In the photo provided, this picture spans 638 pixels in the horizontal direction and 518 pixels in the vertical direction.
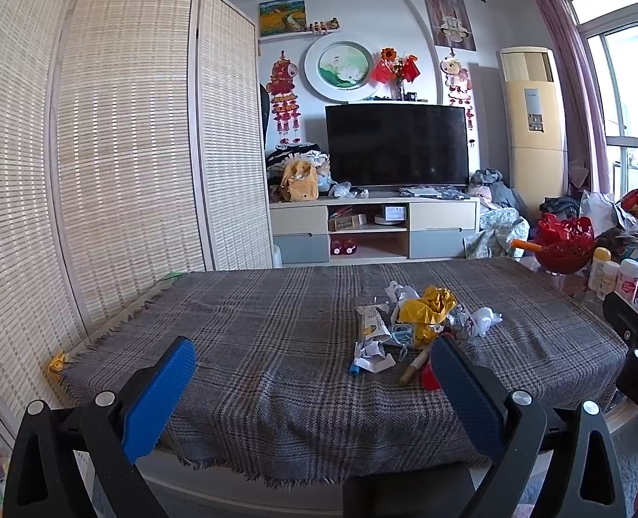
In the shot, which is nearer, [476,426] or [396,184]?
[476,426]

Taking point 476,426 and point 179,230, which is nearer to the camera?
point 476,426

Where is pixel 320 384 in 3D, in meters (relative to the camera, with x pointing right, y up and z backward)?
(0.002, -0.160, -0.342)

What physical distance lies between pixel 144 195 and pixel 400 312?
0.756 meters

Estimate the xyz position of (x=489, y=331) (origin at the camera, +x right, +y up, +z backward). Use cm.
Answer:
(28.3, -12.0, -40.7)

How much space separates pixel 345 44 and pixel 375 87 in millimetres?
458

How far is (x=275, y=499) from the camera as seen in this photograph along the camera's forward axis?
40.9 cm

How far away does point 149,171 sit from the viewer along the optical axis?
2.354ft

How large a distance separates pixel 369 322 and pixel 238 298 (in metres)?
0.318

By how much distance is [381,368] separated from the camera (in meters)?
0.356

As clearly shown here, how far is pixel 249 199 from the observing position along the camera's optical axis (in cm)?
116.6

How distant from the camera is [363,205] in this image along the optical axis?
1.856m

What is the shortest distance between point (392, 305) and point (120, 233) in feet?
2.432

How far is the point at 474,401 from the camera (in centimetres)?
7.2

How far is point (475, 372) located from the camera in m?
0.078

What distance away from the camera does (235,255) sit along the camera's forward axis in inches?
42.34

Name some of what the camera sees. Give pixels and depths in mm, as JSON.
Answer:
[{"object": "woven screen", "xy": [79, 166], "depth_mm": 539}, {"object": "table", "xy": [266, 329], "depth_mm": 480}, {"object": "white wad", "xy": [484, 318], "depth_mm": 399}]

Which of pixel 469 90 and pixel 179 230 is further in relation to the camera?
pixel 469 90
